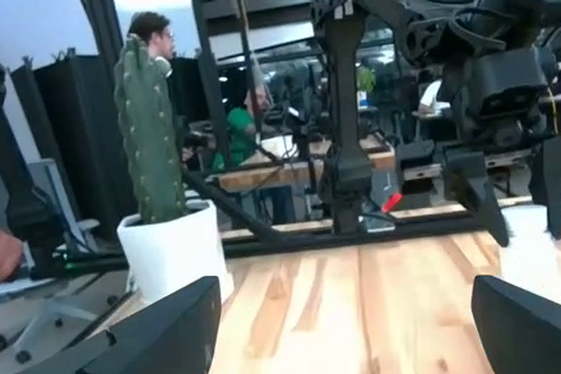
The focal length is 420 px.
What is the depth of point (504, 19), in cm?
33.2
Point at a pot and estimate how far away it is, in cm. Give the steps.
Location: (174, 249)
Edge pixels: (130, 269), (221, 247)
Apparent size = √((221 - 130)² + (269 - 247)²) = 94 px
Physical size ≈ 12.6 cm
Distance from the camera = focal length × physical size / apparent size = 420 × 12.6 / 94 = 56.3 cm
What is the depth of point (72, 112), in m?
3.272
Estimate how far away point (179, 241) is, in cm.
53.9
